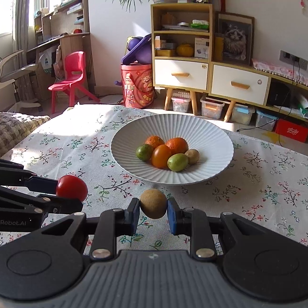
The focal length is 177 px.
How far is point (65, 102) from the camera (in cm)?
151.8
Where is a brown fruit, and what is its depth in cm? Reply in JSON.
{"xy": [153, 204], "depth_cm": 13.1}
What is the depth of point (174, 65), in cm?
101.7
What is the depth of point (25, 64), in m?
1.40
